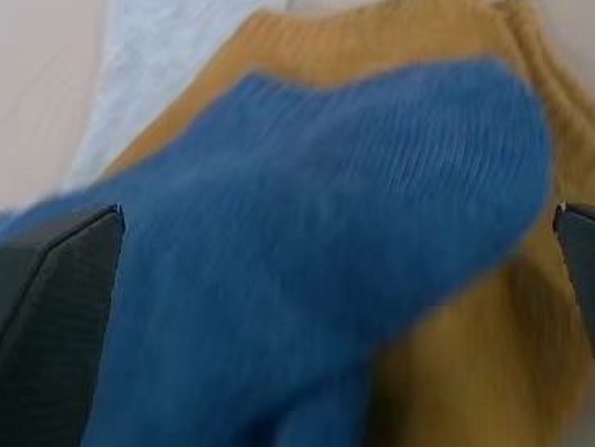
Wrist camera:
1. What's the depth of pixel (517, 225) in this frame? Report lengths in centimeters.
Maybe 11.8 centimeters.
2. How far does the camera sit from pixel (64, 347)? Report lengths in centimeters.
7.7 centimeters or so.
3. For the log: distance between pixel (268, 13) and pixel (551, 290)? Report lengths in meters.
0.113 meters or so.
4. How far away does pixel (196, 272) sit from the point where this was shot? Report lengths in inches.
Somewhere near 5.0 inches.
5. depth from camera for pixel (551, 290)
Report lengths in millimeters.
Its depth is about 123 millimeters.
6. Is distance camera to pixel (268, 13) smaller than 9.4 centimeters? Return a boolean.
false
